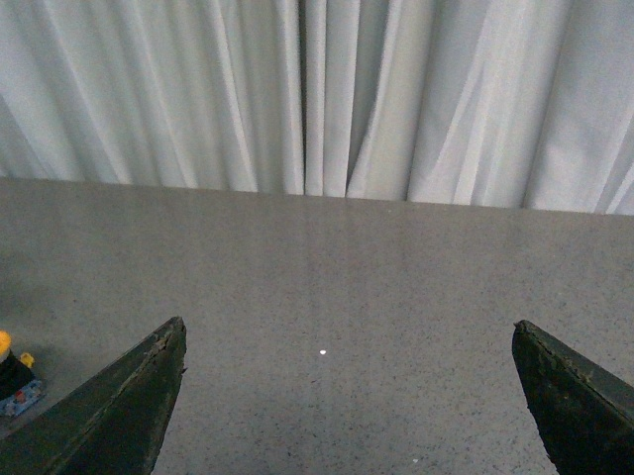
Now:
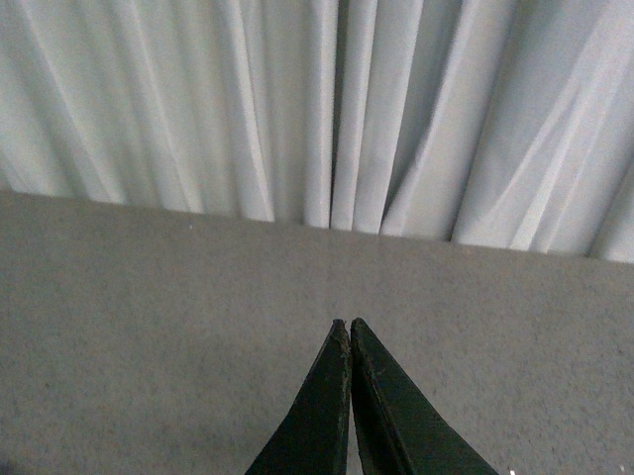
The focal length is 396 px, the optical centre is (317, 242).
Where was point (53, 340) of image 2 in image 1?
[78, 275]
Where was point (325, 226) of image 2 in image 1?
[300, 193]
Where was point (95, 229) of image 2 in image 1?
[107, 203]
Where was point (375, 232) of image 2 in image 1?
[342, 195]
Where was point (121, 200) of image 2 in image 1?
[129, 181]
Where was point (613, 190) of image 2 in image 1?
[531, 149]
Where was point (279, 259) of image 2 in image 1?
[261, 218]
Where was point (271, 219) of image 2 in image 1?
[255, 190]
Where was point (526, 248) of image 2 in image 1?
[467, 203]
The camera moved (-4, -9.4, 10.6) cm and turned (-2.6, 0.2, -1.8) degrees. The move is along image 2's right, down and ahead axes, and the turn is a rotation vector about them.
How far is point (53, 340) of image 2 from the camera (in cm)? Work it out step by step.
In image 1: (78, 275)
Lens distortion: small
Without the rotation = (78, 275) rotated by (2.6, -0.2, 1.8) degrees = (76, 249)
Disparity in y = 249 - 340 = -91 px
Pixels from centre = 249 - 242 = 7 px
Depth = (focal length · move down - pixels from centre · move ahead) / disparity = (396 · (-9.4) - 7 · 10.6) / (-91) = (-3722.4 - 74.2) / (-91) = -3796.6 / (-91) = 41.7 cm
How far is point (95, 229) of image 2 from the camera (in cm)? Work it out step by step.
In image 1: (107, 203)
Lens distortion: small
Without the rotation = (107, 203) rotated by (2.6, -0.2, 1.8) degrees = (106, 178)
Disparity in y = 178 - 229 = -51 px
Pixels from centre = 178 - 242 = -64 px
Depth = (focal length · move down - pixels from centre · move ahead) / disparity = (396 · (-9.4) - (-64) · 10.6) / (-51) = (-3722.4 - (-678.4)) / (-51) = -3044 / (-51) = 59.7 cm
